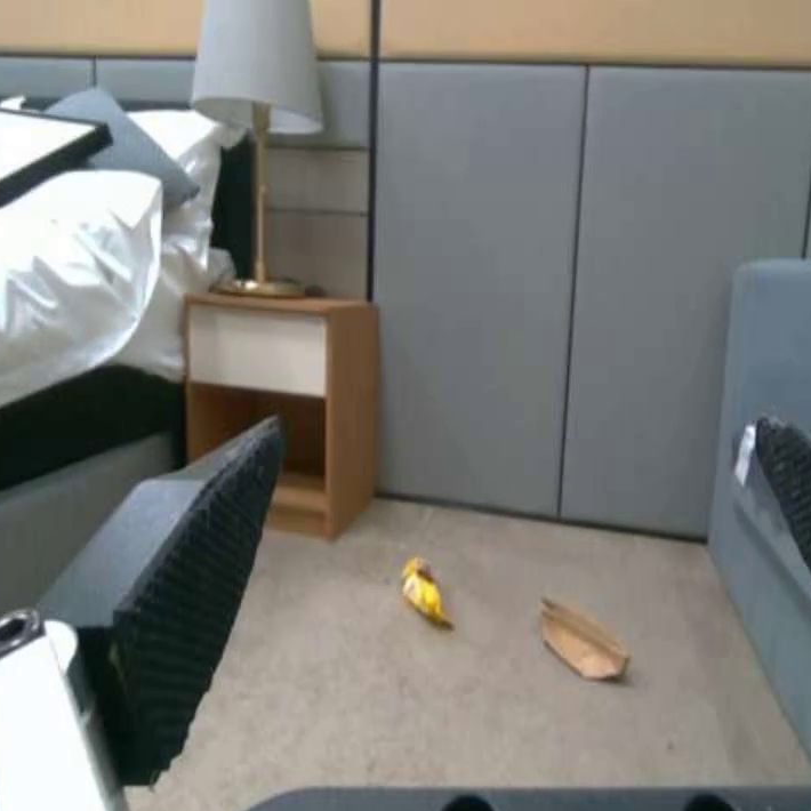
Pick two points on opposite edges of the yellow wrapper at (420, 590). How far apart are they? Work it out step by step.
True size ~ 12.8 cm
Opposite edges: (407, 562), (438, 626)
Apparent size = sqrt((438 - 407)**2 + (626 - 562)**2) = 71 px
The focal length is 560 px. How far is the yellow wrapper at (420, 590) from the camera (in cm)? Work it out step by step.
Distance = focal length * true size / apparent size = 560 * 12.8 / 71 = 101.0 cm
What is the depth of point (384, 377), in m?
1.510
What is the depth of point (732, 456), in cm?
119.9
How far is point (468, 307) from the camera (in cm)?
144.9
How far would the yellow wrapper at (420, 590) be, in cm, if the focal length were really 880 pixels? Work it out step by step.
Distance = focal length * true size / apparent size = 880 * 12.8 / 71 = 158.6 cm
